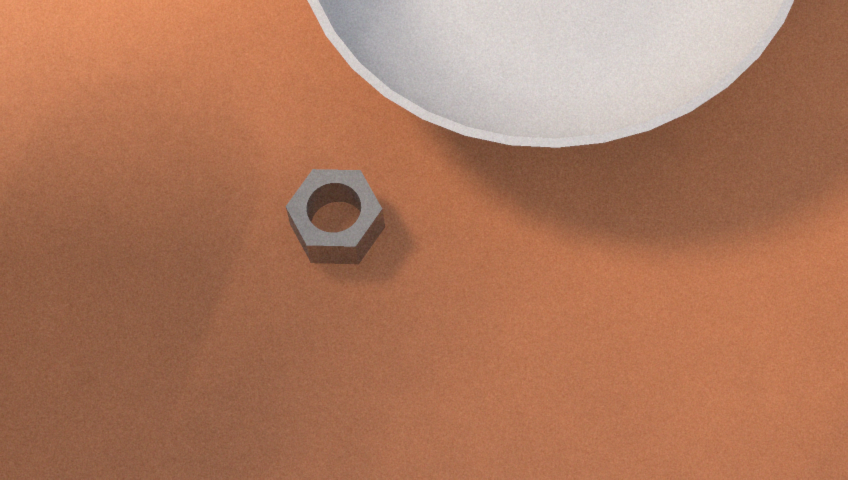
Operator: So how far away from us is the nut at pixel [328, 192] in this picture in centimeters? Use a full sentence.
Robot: The camera's distance to the nut at pixel [328, 192] comes out to 79.5 centimetres.
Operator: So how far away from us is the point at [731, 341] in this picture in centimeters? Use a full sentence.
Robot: The camera's distance to the point at [731, 341] comes out to 77.5 centimetres.
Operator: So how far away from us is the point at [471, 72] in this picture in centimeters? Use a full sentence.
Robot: The camera's distance to the point at [471, 72] comes out to 81.2 centimetres.
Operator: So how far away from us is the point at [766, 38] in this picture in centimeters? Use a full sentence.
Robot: The camera's distance to the point at [766, 38] comes out to 77.3 centimetres.
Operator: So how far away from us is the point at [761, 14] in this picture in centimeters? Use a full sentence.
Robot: The camera's distance to the point at [761, 14] comes out to 78.9 centimetres.
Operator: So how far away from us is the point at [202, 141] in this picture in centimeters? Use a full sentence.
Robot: The camera's distance to the point at [202, 141] comes out to 81.3 centimetres.
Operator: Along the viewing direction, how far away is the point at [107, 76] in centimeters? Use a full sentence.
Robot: The point at [107, 76] has a depth from the camera of 82.5 centimetres.
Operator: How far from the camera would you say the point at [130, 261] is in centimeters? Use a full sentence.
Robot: In camera coordinates, the point at [130, 261] has a depth of 79.7 centimetres.
